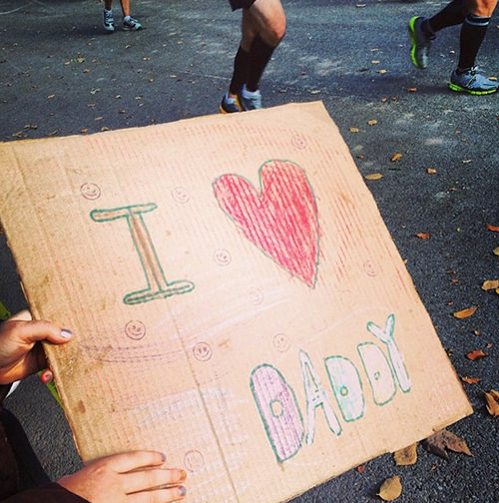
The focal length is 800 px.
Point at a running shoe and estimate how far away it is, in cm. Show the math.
Position in the image: (419, 43)
Endpoints: (416, 16), (422, 69)
Apparent size = √((422 − 416)² + (69 − 16)²) = 53 px
True size ≈ 28.6 cm
Distance = focal length × true size / apparent size = 800 × 28.6 / 53 = 431.7 cm
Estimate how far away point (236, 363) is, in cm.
183.6
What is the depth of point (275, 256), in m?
1.933
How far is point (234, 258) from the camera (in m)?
1.900
